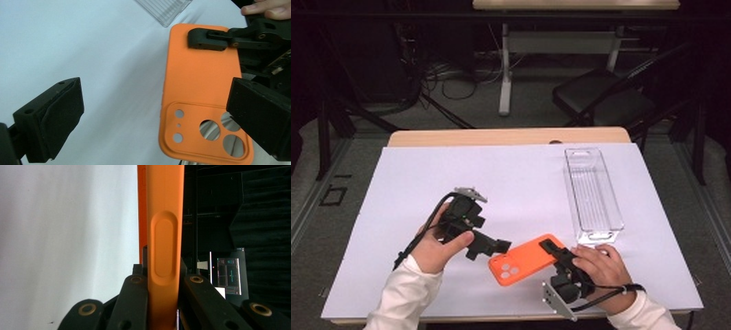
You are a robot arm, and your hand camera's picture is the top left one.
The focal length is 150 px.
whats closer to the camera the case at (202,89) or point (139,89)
The case at (202,89).

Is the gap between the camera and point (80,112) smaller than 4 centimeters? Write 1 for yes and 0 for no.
0

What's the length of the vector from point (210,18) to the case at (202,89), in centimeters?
28.6 centimeters.

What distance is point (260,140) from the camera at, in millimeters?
72 millimeters.

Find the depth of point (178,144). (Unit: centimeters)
11.7 centimeters.

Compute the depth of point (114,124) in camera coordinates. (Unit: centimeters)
20.9 centimeters.

